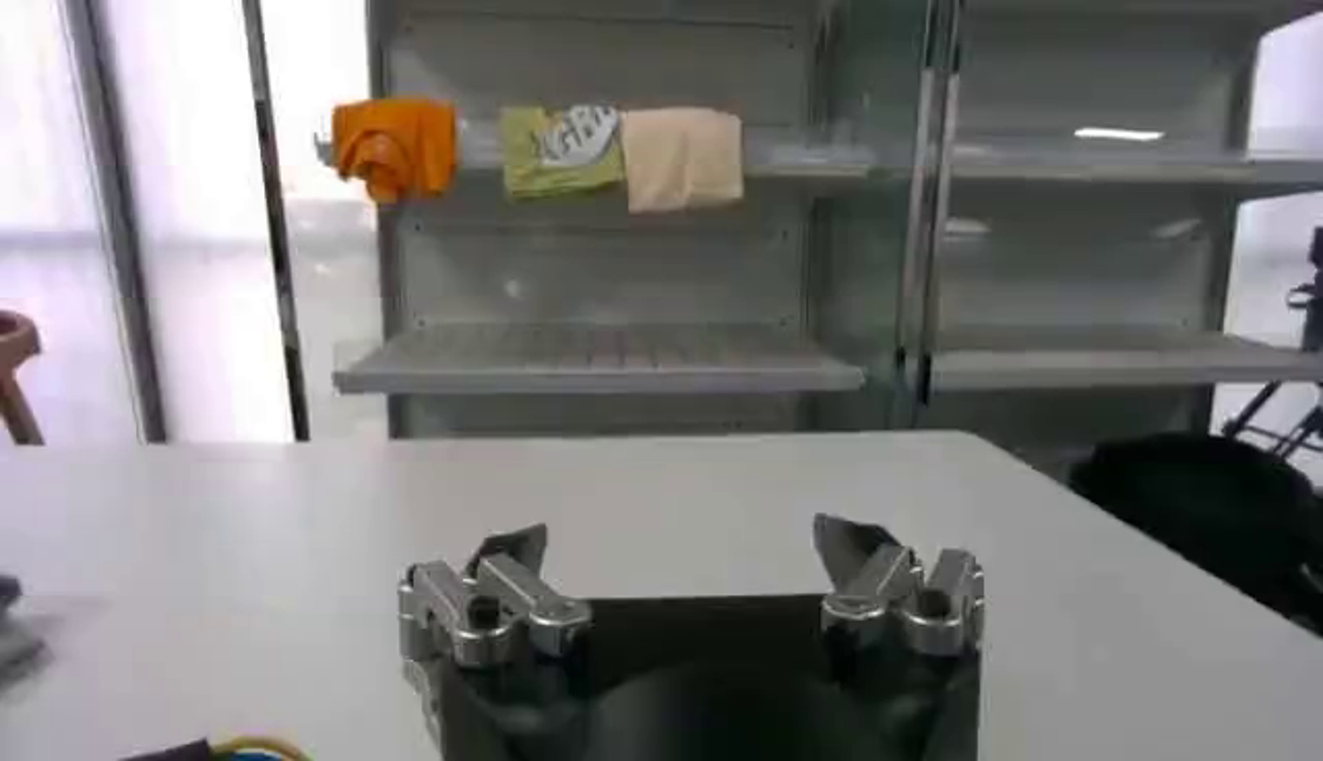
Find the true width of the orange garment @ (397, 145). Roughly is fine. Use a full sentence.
To fit around the orange garment @ (397, 145), the fingers should spread 19cm.
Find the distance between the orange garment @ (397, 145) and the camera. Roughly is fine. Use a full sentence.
From the lens, the orange garment @ (397, 145) is about 105cm away.
